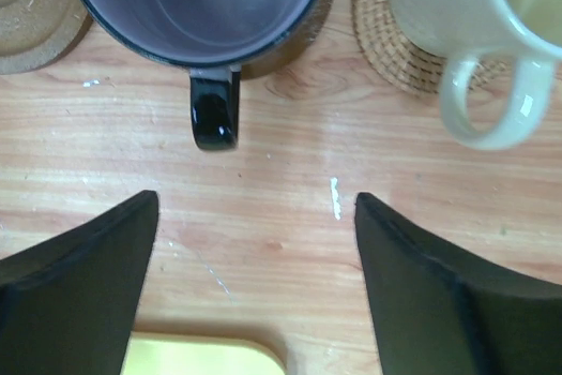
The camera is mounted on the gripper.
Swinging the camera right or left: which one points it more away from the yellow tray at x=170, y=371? right
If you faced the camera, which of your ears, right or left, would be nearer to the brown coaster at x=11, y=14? right
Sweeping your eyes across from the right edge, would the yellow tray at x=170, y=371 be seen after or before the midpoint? after
